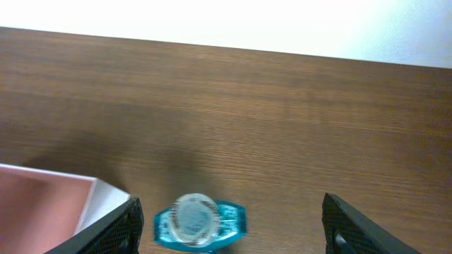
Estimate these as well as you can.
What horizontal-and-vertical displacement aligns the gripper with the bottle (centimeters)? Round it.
Move the gripper 1 cm left and 4 cm down.

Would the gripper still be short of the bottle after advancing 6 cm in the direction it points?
No.

